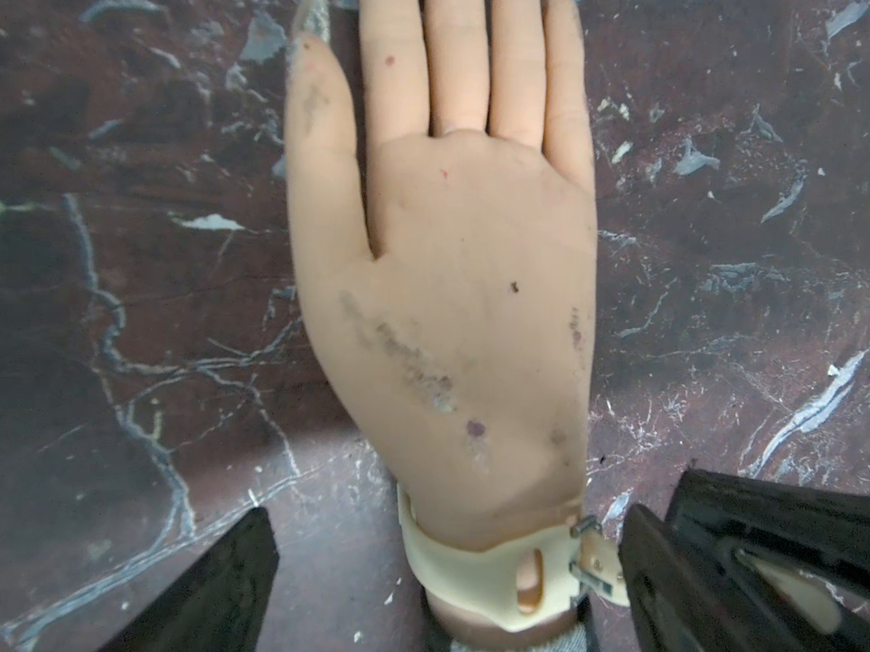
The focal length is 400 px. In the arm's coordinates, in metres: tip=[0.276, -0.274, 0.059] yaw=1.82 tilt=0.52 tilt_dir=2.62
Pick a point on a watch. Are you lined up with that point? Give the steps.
Watch: pixel (493, 572)
Going straight down, the gripper lands at: (444, 520)
Gap right in the picture ≈ 0.012 m
Gap up in the picture ≈ -0.014 m
Picture right, in the arm's axes = (cos(yaw), sin(yaw)) = (cos(1.82), sin(1.82)) = (-0.247, 0.969)
Picture up, in the arm's axes = (-sin(yaw), cos(yaw)) = (-0.969, -0.247)
Move = gap right · picture right + gap up · picture up = 0.012 · (-0.247, 0.969) + (-0.014) · (-0.969, -0.247) = (0.011, 0.015) m
New position = tip + move = (0.276, -0.274) + (0.011, 0.015) = (0.287, -0.259) m
Distance to move = √(0.011² + 0.015²) = 0.019 m
Lined up (within 0.02 m)? 0.019 < 0.02, so yes
